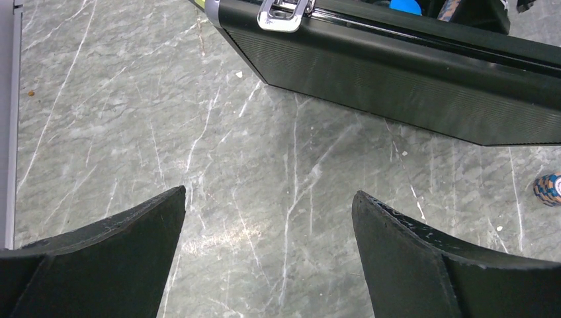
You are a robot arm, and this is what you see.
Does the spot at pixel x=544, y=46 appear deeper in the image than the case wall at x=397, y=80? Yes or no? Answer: No
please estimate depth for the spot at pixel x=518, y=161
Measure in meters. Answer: 0.373
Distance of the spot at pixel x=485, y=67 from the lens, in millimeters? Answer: 160
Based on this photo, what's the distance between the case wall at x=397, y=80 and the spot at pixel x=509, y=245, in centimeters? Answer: 28.8
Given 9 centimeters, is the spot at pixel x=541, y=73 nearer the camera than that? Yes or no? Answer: No
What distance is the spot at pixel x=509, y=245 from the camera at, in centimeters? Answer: 34.1
